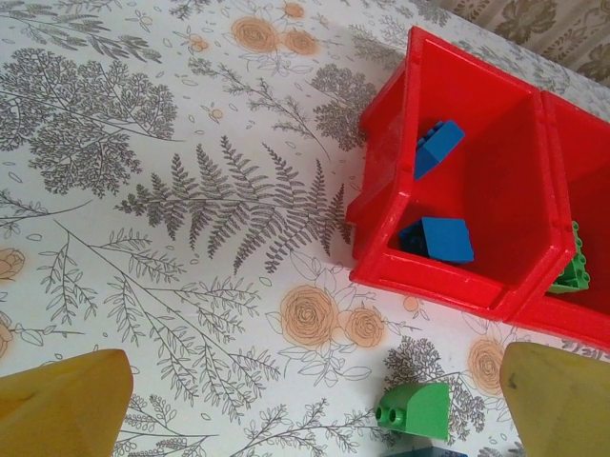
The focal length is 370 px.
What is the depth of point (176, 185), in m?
0.245
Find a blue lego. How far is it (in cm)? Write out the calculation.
Pixel: (439, 238)
Edges: (398, 236), (469, 241)
Size in the image = sqrt((469 - 398)^2 + (241 - 236)^2) = 71 px
Real size: about 5.0 cm
Depth = focal length * real size / size in the image = 370 * 5.0 / 71 = 26.1 cm
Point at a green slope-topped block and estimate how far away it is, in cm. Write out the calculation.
Pixel: (412, 408)
Edges: (377, 408), (448, 411)
Size in the image = sqrt((448 - 377)^2 + (411 - 408)^2) = 71 px
Real size: about 4.2 cm
Depth = focal length * real size / size in the image = 370 * 4.2 / 71 = 21.9 cm
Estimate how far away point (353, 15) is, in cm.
37.1
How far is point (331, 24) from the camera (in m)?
0.355
